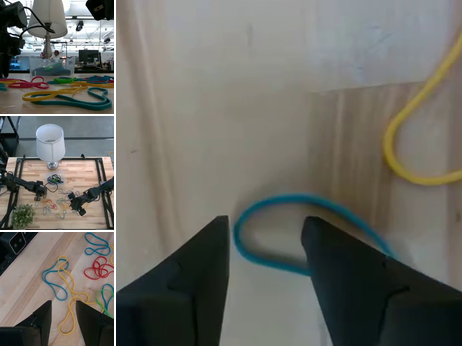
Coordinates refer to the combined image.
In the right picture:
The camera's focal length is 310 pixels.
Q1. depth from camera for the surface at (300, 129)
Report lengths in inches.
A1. 4.0 in or so.

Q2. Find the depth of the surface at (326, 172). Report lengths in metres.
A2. Somewhere near 0.104 m.

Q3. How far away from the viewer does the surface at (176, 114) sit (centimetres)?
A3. Approximately 9.8 cm.

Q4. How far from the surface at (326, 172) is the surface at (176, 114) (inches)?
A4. My estimate is 2.1 in.

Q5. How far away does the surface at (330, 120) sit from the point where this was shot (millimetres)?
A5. It's about 100 mm away.

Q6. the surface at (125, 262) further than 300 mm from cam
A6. no

